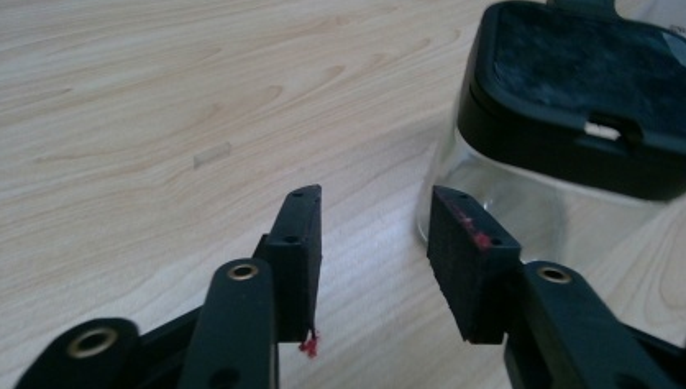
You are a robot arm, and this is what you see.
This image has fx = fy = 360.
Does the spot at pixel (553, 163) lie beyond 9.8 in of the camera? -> no
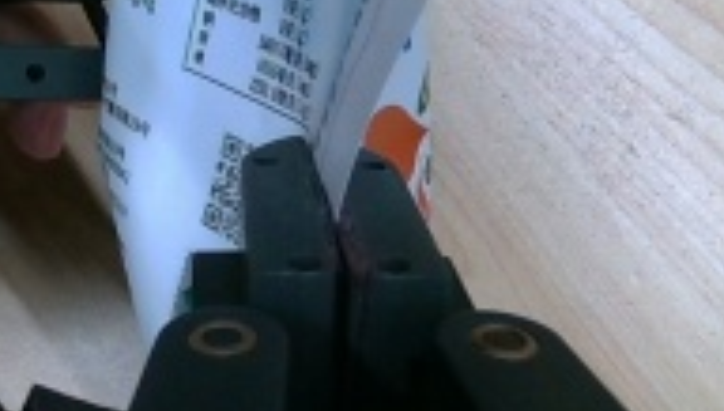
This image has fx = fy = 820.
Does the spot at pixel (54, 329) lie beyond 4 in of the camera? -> yes
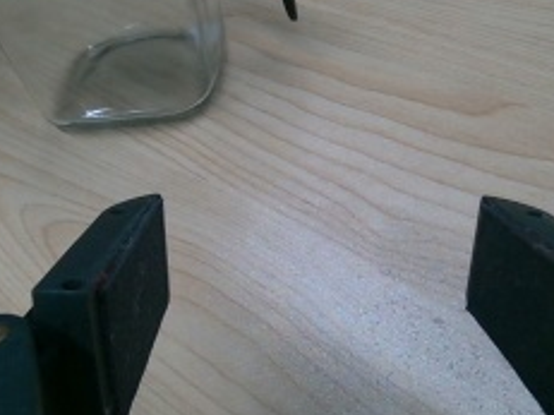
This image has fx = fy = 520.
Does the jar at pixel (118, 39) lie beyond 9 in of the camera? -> no
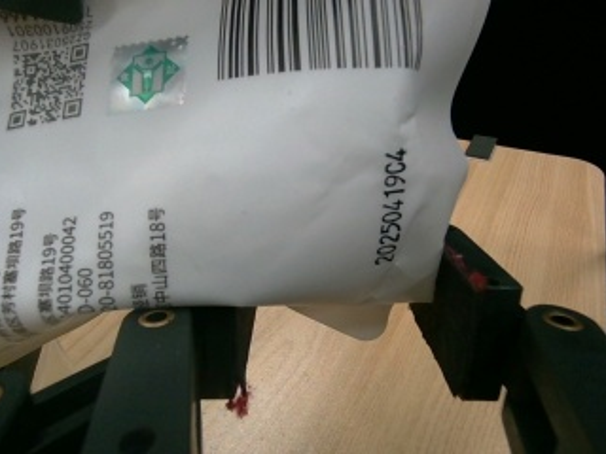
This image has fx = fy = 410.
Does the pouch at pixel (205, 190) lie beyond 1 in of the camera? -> yes
